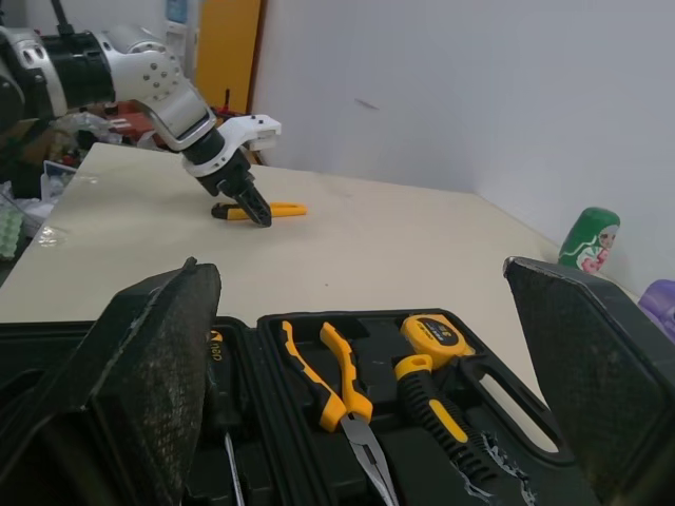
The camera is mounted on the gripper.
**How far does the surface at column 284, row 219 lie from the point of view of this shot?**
Roughly 55.3cm.

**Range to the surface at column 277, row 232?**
Roughly 50.8cm.

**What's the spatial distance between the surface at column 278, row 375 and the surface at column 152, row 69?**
Roughly 30.5cm.

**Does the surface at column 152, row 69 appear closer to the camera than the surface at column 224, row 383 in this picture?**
No.

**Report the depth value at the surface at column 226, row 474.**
Roughly 20.2cm.

